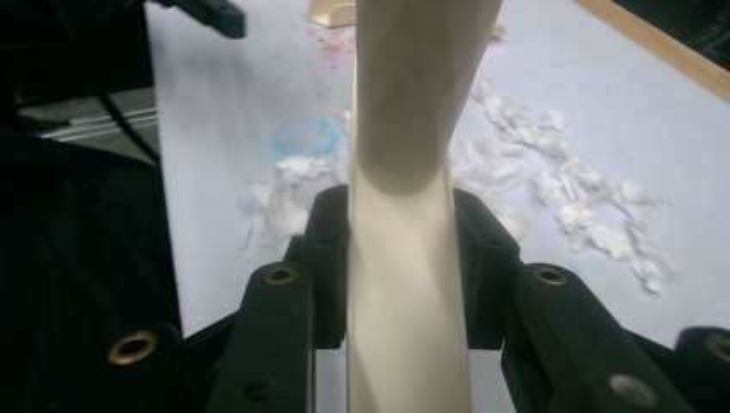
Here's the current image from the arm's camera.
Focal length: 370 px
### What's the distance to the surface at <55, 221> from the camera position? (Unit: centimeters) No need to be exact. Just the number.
30

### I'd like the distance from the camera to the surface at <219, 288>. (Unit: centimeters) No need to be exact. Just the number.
21

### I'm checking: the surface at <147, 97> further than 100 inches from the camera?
no

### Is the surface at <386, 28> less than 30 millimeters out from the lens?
no

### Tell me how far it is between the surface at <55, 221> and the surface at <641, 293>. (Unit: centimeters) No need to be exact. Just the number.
43

